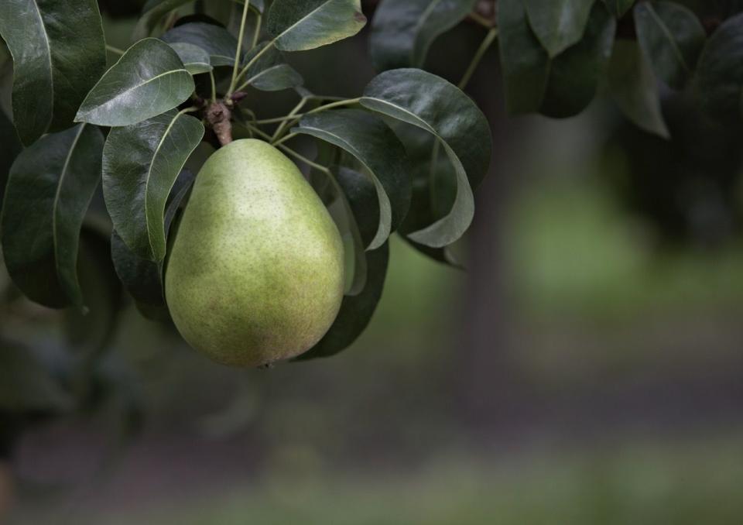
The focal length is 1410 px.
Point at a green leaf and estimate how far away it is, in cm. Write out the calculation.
Position in the image: (447, 128)
Edge pixels: (410, 69), (470, 222)
Span in pixels = √((470 − 410)² + (222 − 69)²) = 164 px
Actual span ≈ 6.6 cm
Distance from the camera = focal length × actual span ÷ span in pixels = 1410 × 6.6 ÷ 164 = 56.7 cm
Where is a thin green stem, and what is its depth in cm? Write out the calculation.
Position in the image: (478, 57)
Edge pixels: (460, 88), (496, 27)
Span in pixels = √((496 − 460)² + (88 − 27)²) = 71 px
Actual span ≈ 3.6 cm
Distance from the camera = focal length × actual span ÷ span in pixels = 1410 × 3.6 ÷ 71 = 71.5 cm
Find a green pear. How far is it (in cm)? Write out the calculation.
Position in the image: (253, 259)
Edge pixels: (253, 140), (255, 365)
Span in pixels = √((255 − 253)² + (365 − 140)²) = 225 px
Actual span ≈ 8.6 cm
Distance from the camera = focal length × actual span ÷ span in pixels = 1410 × 8.6 ÷ 225 = 53.9 cm
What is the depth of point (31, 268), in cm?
60.2
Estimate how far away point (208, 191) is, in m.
0.549
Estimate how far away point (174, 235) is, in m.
0.558
